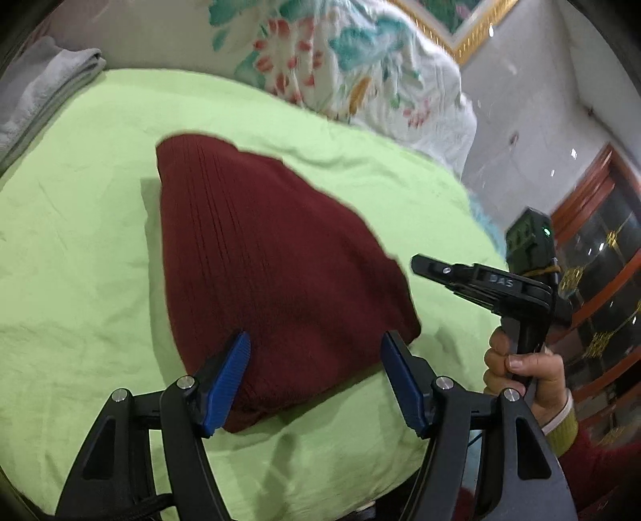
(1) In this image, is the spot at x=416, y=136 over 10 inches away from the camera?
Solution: yep
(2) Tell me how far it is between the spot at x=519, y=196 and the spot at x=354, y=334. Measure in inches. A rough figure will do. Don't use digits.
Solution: eighty-four inches
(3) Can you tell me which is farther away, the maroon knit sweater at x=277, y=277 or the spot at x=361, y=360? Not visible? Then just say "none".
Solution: the spot at x=361, y=360
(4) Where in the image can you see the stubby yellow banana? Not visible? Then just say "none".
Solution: none
